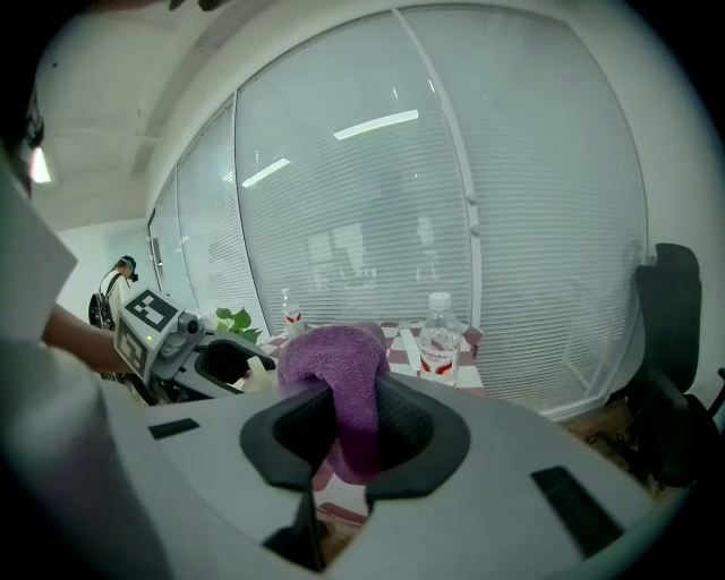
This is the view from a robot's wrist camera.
From the viewpoint of this photo, pixel <489, 228> is 489 mm away.
The soft cloth located at <334, 364> appears at a camera distance of 90 mm.
Looking at pixel <206, 284> and pixel <446, 350>, the one further back is pixel <206, 284>.
Taking depth into account, the soft cloth located at <334, 364> and pixel <446, 350> are 199 mm apart.
As far as I can tell, pixel <355, 167> is 592 mm from the camera.
The range from the camera to pixel <482, 240> is 507 mm.
Depth-wise, of pixel <441, 158> and pixel <467, 432>, the nearer is pixel <467, 432>.
